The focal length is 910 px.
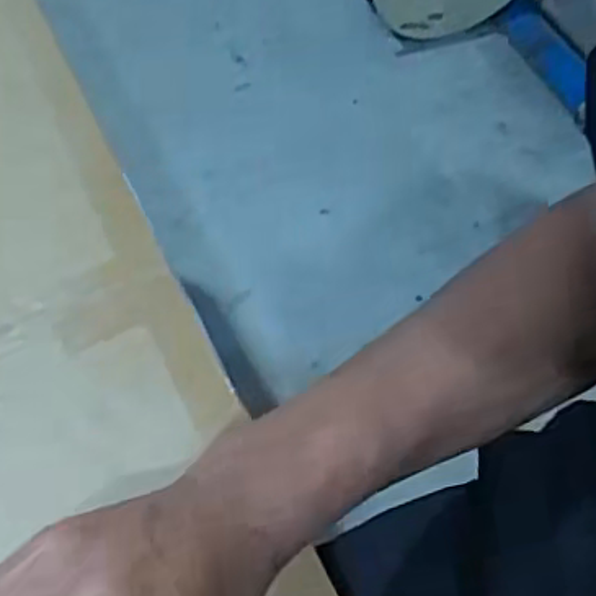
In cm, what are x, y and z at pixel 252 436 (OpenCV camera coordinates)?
(-1.8, 5.5, 35.6)

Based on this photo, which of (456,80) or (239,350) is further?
(456,80)

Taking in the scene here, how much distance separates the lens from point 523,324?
416mm

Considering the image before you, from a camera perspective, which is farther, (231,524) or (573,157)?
(573,157)

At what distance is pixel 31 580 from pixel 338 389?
14.7cm

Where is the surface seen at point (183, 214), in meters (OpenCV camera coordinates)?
(-0.175, -0.125, 1.383)

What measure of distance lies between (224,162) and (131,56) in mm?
288

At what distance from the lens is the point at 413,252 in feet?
4.63

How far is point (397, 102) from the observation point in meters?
1.60

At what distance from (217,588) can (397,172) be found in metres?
1.24

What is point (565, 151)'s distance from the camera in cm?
151.3

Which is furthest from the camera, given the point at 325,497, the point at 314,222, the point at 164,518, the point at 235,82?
the point at 235,82

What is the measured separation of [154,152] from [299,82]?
0.33 m

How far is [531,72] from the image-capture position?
1636 mm

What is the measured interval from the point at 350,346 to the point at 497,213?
0.34m

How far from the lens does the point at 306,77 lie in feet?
5.37

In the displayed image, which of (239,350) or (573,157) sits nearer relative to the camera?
(239,350)

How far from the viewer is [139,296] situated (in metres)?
0.49

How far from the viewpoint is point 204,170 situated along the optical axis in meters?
1.47

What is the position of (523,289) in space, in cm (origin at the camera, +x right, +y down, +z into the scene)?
(10.2, -0.3, 42.4)

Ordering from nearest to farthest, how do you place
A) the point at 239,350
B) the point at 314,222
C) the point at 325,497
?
the point at 325,497 < the point at 239,350 < the point at 314,222

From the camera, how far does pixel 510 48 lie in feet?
5.44

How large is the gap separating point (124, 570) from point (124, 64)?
1.41 m
